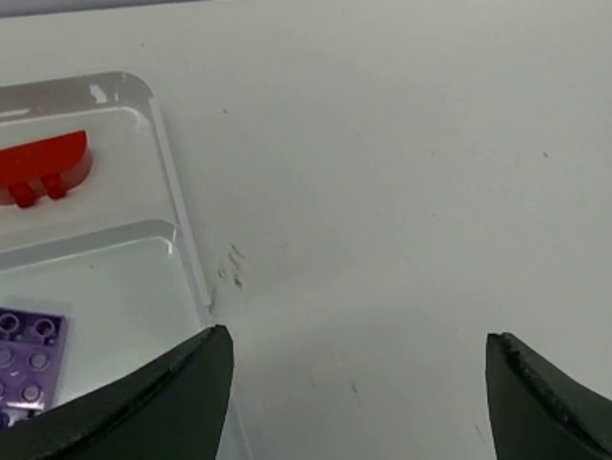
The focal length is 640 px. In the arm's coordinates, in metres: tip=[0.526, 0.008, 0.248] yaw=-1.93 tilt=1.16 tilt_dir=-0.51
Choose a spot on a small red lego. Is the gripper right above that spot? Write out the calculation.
Small red lego: pixel (51, 166)
Where the gripper would land: (242, 392)
Gap right in the picture ≈ -0.108 m
Gap up in the picture ≈ 0.109 m
Picture right, in the arm's axes = (cos(yaw), sin(yaw)) = (cos(-1.93), sin(-1.93)) = (-0.352, -0.936)
Picture up, in the arm's axes = (-sin(yaw), cos(yaw)) = (0.936, -0.352)
Move = gap right × picture right + gap up × picture up = -0.108 × (-0.352, -0.936) + 0.109 × (0.936, -0.352) = (0.140, 0.063) m
Goal = tip + move = (0.526, 0.008) + (0.140, 0.063) = (0.666, 0.071) m
Length of the move = √(0.140² + 0.063²) = 0.154 m
Lined up (within 0.02 m)? 0.154 ≥ 0.02, so no
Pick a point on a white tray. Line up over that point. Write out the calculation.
White tray: pixel (101, 255)
Where the gripper would land: (242, 392)
Gap right in the picture ≈ -0.082 m
Gap up in the picture ≈ 0.072 m
Picture right, in the arm's axes = (cos(yaw), sin(yaw)) = (cos(-1.93), sin(-1.93)) = (-0.352, -0.936)
Picture up, in the arm's axes = (-sin(yaw), cos(yaw)) = (0.936, -0.352)
Move = gap right × picture right + gap up × picture up = -0.082 × (-0.352, -0.936) + 0.072 × (0.936, -0.352) = (0.096, 0.051) m
Goal = tip + move = (0.526, 0.008) + (0.096, 0.051) = (0.622, 0.059) m
Length of the move = √(0.096² + 0.051²) = 0.109 m
Lined up before the move (within 0.02 m)? 0.109 ≥ 0.02, so no
